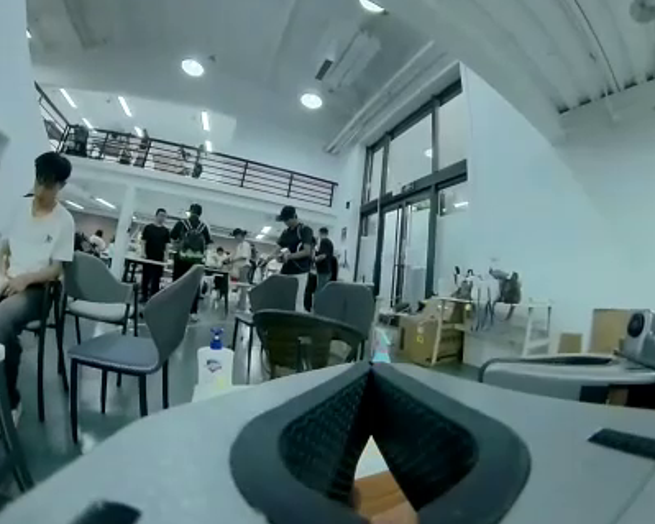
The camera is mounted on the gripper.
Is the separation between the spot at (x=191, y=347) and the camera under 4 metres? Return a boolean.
true
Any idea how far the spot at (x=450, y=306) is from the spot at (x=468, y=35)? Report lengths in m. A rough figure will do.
2.44 metres
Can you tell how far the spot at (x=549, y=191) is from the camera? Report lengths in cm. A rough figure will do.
181 centimetres
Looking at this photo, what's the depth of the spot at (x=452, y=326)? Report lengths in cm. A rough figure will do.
241 centimetres
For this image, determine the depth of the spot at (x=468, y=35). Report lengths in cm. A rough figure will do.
99 centimetres
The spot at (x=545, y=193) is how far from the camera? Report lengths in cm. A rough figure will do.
184 centimetres
